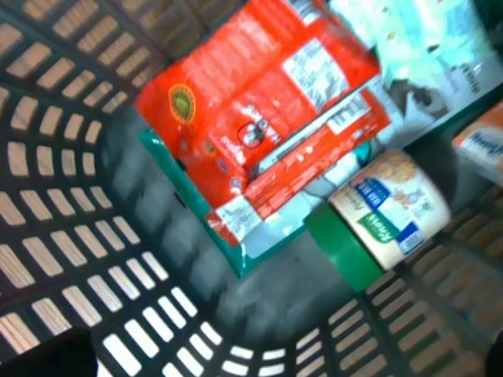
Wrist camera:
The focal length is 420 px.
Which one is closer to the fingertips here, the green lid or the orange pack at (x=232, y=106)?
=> the green lid
